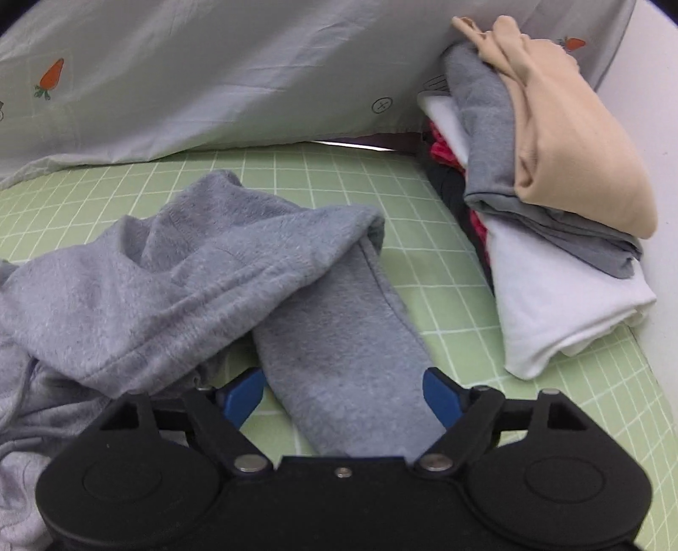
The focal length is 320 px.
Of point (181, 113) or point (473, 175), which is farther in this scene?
point (181, 113)

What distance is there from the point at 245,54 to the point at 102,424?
35.3 centimetres

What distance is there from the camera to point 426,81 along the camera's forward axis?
0.320 m

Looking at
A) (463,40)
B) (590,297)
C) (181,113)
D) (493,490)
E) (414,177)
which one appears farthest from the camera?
(414,177)

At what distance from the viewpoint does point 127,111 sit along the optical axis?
0.888ft

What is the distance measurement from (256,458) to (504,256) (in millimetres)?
224

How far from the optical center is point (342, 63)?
0.891 feet

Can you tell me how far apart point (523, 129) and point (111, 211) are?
1.267 ft

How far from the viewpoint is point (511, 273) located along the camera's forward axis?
214 mm

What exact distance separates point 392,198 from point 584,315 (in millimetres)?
241

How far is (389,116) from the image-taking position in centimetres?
37.0

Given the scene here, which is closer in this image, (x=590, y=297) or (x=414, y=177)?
(x=590, y=297)

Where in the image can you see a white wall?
(660, 126)

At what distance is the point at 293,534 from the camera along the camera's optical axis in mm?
38

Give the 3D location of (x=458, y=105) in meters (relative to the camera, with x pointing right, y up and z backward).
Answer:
(0.125, 0.207, -0.288)

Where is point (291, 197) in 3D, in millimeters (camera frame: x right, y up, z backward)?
(-56, 98, -312)

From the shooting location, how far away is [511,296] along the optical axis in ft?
0.694

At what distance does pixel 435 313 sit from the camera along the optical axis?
0.248 m
